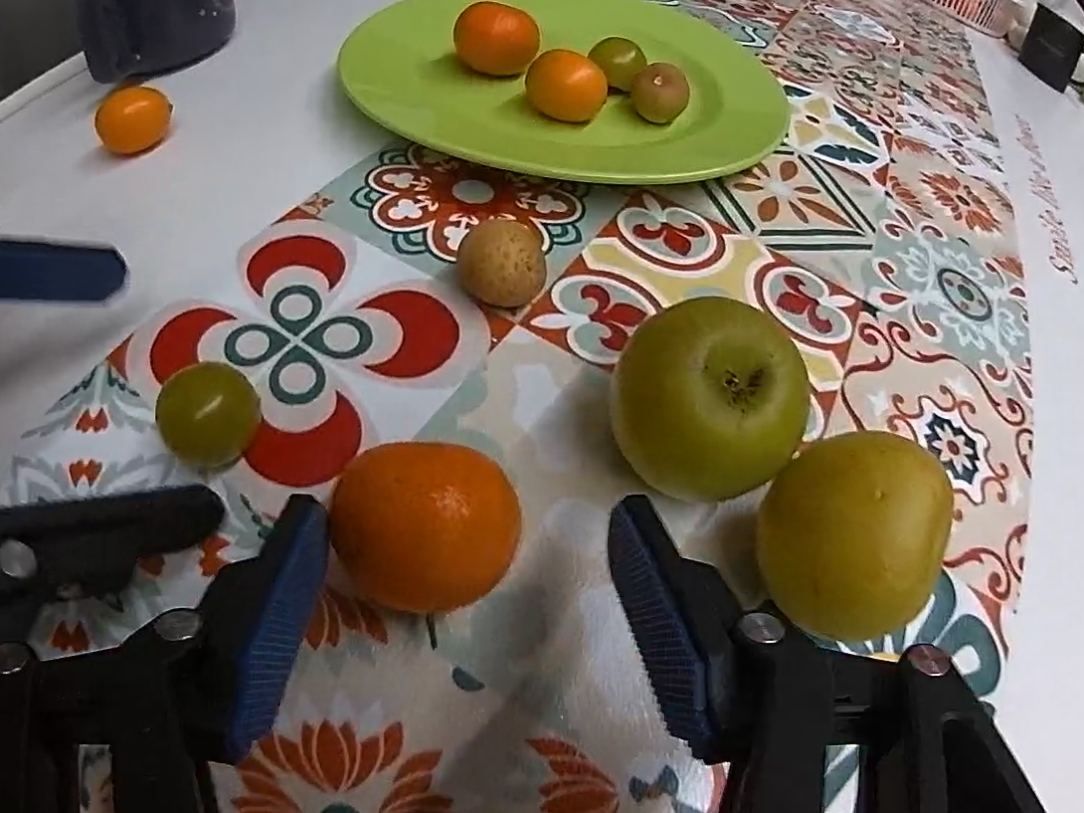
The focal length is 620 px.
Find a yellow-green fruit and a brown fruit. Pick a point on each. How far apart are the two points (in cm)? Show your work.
Yellow-green fruit: at (852, 535), depth ~ 10.0 cm
Brown fruit: at (502, 265), depth ~ 17.5 cm
Difference in the image plane ~ 9.0 cm
Depth difference = 17.5 - 10.0 = 7.5 cm
Total distance = sqrt(difference in the image plane**2 + depth difference**2) = sqrt(9.0**2 + 7.5**2) = 11.7 cm
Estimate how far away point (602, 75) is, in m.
0.237
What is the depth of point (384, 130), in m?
0.257
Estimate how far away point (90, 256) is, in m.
0.149
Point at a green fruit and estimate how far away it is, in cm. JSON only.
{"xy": [206, 411], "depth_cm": 14.0}
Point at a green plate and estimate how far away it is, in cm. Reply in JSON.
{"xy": [418, 96], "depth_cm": 25.6}
